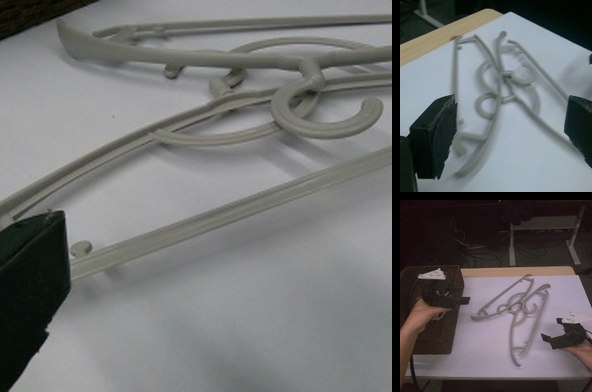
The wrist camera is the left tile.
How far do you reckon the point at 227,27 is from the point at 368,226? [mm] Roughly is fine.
approximately 237 mm
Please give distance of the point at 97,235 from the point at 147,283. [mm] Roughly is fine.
approximately 42 mm
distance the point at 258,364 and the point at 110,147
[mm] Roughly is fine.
approximately 157 mm
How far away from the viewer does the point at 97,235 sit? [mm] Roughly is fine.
approximately 196 mm
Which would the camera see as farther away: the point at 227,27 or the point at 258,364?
the point at 227,27
